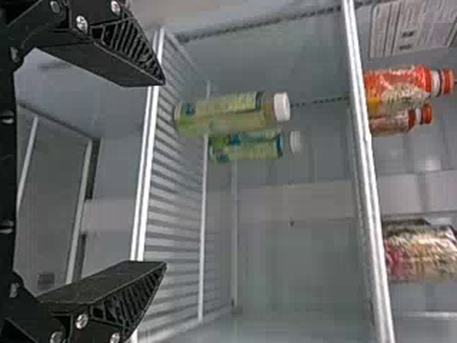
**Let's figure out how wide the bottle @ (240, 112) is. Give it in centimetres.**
5.8 centimeters

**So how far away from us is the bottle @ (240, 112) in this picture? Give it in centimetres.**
45.7 centimeters

